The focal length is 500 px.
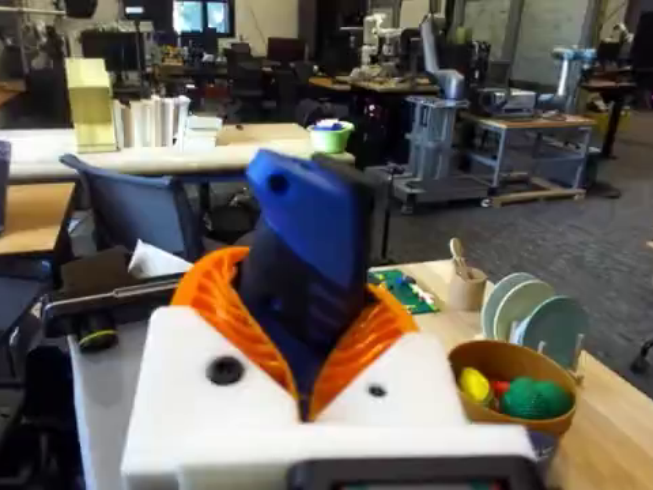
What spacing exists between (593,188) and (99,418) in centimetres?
565.3

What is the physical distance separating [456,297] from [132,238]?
1.000 meters

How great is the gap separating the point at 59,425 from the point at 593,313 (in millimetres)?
2977

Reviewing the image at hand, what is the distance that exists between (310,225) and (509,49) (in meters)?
6.635

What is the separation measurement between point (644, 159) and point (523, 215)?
128.64 inches

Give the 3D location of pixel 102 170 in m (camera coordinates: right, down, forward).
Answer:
(-0.637, -0.211, 1.381)

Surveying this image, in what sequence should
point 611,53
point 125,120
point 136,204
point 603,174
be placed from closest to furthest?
1. point 136,204
2. point 125,120
3. point 603,174
4. point 611,53

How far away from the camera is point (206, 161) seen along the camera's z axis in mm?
2148

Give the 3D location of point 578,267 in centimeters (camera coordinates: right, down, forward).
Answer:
(164.2, 14.6, 335.4)

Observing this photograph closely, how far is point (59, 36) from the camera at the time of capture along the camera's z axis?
16.713ft

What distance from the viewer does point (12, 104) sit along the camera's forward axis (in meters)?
3.656

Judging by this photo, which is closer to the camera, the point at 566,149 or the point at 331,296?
the point at 331,296

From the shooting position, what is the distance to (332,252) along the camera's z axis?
0.558 ft

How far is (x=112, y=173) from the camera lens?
1.352 meters

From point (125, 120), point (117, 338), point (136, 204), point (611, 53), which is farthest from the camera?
point (611, 53)

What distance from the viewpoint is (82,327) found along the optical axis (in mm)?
250

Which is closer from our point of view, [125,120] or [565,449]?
[565,449]

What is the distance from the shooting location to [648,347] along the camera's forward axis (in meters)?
2.296

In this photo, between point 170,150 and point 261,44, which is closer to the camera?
point 170,150

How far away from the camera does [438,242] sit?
3.597 metres

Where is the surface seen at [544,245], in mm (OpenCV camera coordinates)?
(1553, 3, 3652)

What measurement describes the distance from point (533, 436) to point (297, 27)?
21.636 ft

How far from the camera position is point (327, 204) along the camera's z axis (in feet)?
0.551
